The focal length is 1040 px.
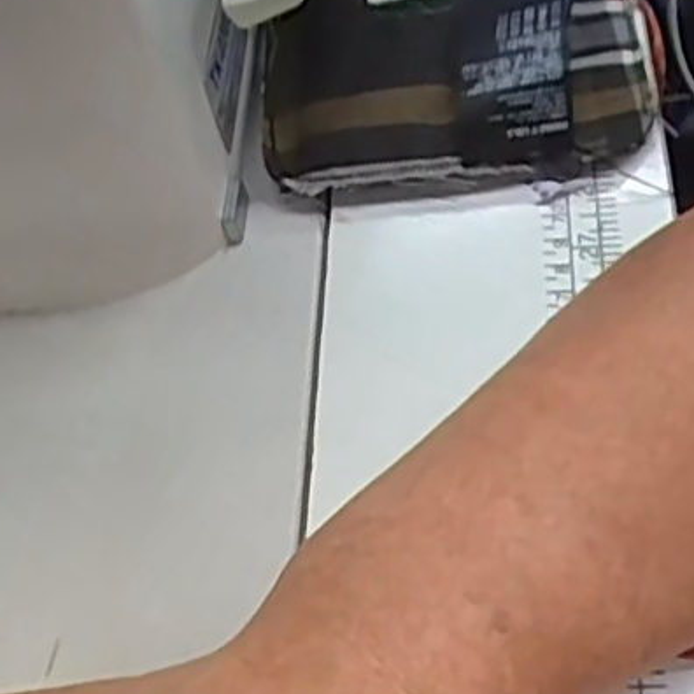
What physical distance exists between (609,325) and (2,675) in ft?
0.554

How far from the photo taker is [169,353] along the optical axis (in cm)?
30.4

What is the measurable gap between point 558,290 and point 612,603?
12.6 centimetres

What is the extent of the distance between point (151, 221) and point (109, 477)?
0.247ft

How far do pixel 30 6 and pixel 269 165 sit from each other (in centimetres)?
10.7

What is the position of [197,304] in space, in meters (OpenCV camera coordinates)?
(-0.044, -0.013, 0.316)

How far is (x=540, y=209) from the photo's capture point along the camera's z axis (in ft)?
1.040

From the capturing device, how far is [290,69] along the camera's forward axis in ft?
1.141

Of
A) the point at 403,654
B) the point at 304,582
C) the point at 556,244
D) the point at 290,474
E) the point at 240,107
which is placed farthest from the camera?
the point at 240,107

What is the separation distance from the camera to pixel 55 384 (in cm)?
30.8

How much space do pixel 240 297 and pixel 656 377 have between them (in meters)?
0.146

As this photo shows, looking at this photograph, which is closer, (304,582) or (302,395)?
(304,582)

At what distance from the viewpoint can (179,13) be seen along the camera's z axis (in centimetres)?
29.4

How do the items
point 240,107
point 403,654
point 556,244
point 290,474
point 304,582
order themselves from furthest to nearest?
1. point 240,107
2. point 556,244
3. point 290,474
4. point 304,582
5. point 403,654

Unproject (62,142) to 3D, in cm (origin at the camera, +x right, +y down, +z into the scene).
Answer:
(-7.2, -5.2, 27.7)

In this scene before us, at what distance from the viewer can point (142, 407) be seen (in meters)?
0.295

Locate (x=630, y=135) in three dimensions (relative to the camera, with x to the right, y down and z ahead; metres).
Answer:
(0.089, -0.067, 0.323)

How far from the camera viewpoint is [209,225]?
321mm

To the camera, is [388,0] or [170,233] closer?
[170,233]

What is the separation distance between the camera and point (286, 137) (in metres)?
0.336

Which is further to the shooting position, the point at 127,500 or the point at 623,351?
the point at 127,500

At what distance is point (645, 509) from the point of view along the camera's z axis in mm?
199

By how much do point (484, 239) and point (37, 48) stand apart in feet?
0.444
